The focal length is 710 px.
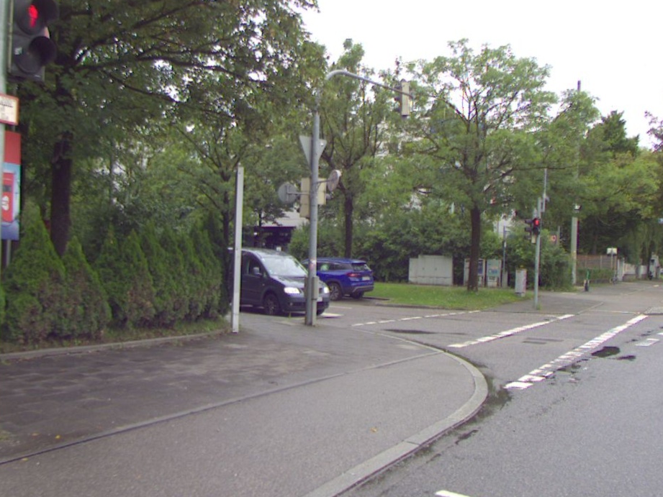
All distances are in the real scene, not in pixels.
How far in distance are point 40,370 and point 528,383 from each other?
583 cm

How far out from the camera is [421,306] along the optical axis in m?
25.4

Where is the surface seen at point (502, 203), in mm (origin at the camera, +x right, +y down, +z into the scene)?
(6832, -1700, 29826)

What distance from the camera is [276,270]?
786 inches

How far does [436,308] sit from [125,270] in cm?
1585

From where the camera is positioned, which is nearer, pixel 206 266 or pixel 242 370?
pixel 242 370

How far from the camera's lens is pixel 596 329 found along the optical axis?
57.8ft

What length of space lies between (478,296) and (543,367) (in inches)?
722

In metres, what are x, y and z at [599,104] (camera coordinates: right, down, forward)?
(9.87, -5.11, 27.91)

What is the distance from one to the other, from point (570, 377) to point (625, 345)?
487 cm

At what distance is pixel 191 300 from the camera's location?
11.1m

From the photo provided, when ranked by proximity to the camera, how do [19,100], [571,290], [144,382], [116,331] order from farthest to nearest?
[571,290] → [116,331] → [144,382] → [19,100]

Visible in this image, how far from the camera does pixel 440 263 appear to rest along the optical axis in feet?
138

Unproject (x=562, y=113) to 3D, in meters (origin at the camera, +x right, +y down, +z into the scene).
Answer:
(8.99, -5.09, 29.32)

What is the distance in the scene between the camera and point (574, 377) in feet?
32.3

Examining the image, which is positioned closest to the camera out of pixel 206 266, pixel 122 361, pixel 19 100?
pixel 19 100

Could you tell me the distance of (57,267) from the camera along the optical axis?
8.44 meters

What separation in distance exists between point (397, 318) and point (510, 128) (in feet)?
33.1

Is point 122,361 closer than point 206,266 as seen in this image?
Yes

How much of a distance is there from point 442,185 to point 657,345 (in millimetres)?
16346

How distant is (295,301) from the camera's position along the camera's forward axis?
19.2m

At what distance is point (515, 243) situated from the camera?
4109 centimetres

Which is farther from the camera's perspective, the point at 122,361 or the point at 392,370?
the point at 392,370
